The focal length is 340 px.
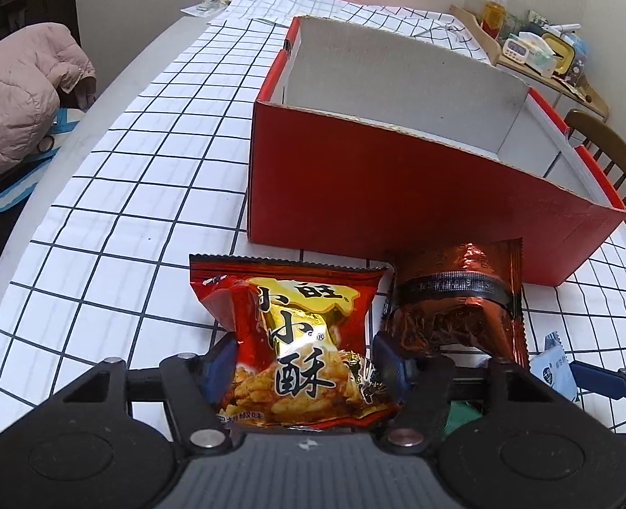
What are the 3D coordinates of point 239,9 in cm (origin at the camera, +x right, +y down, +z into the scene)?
(-16.3, -55.2, 59.9)

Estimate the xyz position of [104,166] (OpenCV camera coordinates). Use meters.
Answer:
(-0.186, -0.079, 0.252)

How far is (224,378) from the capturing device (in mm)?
107

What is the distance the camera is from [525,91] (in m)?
0.30

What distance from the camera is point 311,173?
174mm

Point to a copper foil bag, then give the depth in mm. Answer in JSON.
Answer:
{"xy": [459, 310], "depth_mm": 160}

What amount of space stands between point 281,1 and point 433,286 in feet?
2.66

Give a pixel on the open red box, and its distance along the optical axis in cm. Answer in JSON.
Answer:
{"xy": [401, 202], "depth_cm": 18.4}

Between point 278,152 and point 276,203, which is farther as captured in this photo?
point 276,203

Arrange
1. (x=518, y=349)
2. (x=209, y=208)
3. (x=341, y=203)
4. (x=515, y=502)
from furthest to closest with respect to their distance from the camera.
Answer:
(x=209, y=208)
(x=341, y=203)
(x=518, y=349)
(x=515, y=502)

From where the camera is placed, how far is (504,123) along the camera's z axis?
1.099 feet

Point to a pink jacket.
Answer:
[5,102]

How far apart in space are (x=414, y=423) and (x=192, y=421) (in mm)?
48

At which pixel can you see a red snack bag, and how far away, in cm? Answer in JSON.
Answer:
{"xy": [293, 310], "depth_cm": 13.2}

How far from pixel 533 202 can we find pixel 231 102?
0.31m

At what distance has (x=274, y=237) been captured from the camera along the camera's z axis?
0.22 metres

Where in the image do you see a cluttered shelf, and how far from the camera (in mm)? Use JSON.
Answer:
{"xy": [536, 44], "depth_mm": 709}

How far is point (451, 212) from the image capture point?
186 millimetres

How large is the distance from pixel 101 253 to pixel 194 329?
0.299 feet

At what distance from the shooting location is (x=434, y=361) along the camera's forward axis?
99 mm

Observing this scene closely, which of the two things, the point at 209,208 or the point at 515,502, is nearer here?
the point at 515,502

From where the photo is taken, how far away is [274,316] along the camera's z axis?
128mm

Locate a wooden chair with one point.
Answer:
(617, 161)
